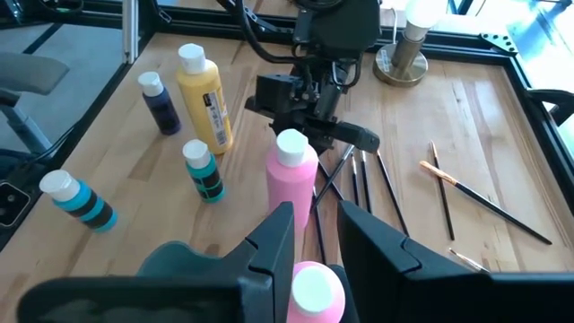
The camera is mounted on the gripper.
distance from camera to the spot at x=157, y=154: 43 cm
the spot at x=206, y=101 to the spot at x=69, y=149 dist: 25 cm
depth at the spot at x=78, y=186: 31 cm
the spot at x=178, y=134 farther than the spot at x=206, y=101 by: 11 cm
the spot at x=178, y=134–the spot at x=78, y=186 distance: 17 cm
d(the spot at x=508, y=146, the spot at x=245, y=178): 42 cm
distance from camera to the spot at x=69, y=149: 43 cm
